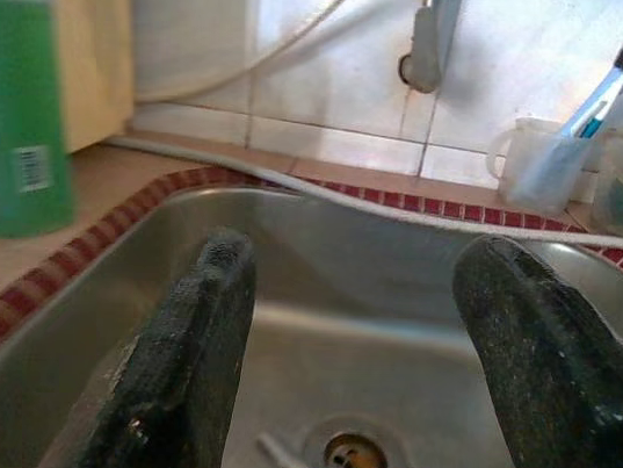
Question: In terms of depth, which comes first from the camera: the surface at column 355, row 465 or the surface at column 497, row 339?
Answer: the surface at column 497, row 339

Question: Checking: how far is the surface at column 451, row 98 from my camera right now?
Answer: 470mm

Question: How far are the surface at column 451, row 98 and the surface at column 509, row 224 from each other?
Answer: 141mm

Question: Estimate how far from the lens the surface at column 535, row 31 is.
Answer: 435mm

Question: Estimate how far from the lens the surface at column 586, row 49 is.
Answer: 436mm

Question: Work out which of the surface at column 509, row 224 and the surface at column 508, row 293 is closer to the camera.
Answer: the surface at column 508, row 293

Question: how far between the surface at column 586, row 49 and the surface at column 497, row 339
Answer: 463mm

